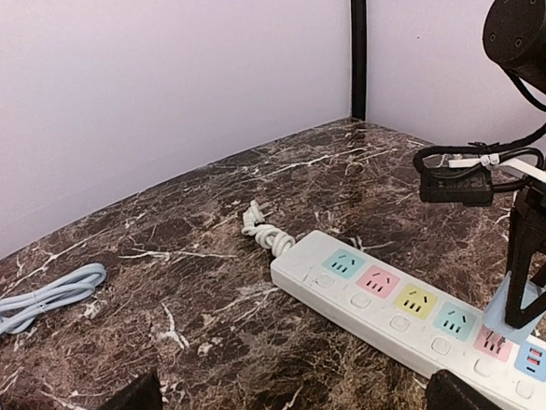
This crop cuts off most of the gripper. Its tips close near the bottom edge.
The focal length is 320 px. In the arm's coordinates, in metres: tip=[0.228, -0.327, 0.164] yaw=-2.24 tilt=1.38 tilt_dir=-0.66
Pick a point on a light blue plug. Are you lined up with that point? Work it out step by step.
Light blue plug: at (499, 314)
Going straight down, the gripper lands: below the image
Error right in the image ≈ 0.150 m
Error up in the image ≈ 0.080 m
Image right, in the arm's axes = (cos(yaw), sin(yaw)) = (cos(-2.24), sin(-2.24)) = (-0.620, -0.784)
Image up, in the arm's axes = (-sin(yaw), cos(yaw)) = (0.784, -0.620)
Move = error right × image right + error up × image up = 0.150 × (-0.620, -0.784) + 0.080 × (0.784, -0.620) = (-0.030, -0.167) m
Target = tip + move = (0.228, -0.327) + (-0.030, -0.167) = (0.198, -0.494) m
Distance to move = √((-0.030)² + (-0.167)²) = 0.170 m
Lined up (within 0.02 m)? 0.170 ≥ 0.02, so no
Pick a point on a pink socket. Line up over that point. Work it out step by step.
Pink socket: at (494, 343)
Going straight down, the gripper lands: below the image
Error right in the image ≈ 0.166 m
Error up in the image ≈ 0.082 m
Image right, in the arm's axes = (cos(yaw), sin(yaw)) = (cos(-2.24), sin(-2.24)) = (-0.620, -0.784)
Image up, in the arm's axes = (-sin(yaw), cos(yaw)) = (0.784, -0.620)
Move = error right × image right + error up × image up = 0.166 × (-0.620, -0.784) + 0.082 × (0.784, -0.620) = (-0.039, -0.181) m
Target = tip + move = (0.228, -0.327) + (-0.039, -0.181) = (0.189, -0.508) m
Distance to move = √((-0.039)² + (-0.181)²) = 0.185 m
Lined up before the move (within 0.02 m)? 0.185 ≥ 0.02, so no
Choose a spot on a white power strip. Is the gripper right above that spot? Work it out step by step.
White power strip: at (373, 303)
Going straight down, the gripper lands: below the image
Error right in the image ≈ 0.066 m
Error up in the image ≈ 0.143 m
Image right, in the arm's axes = (cos(yaw), sin(yaw)) = (cos(-2.24), sin(-2.24)) = (-0.620, -0.784)
Image up, in the arm's axes = (-sin(yaw), cos(yaw)) = (0.784, -0.620)
Move = error right × image right + error up × image up = 0.066 × (-0.620, -0.784) + 0.143 × (0.784, -0.620) = (0.071, -0.140) m
Target = tip + move = (0.228, -0.327) + (0.071, -0.140) = (0.299, -0.467) m
Distance to move = √(0.071² + (-0.140)²) = 0.157 m
Lined up (within 0.02 m)? 0.157 ≥ 0.02, so no
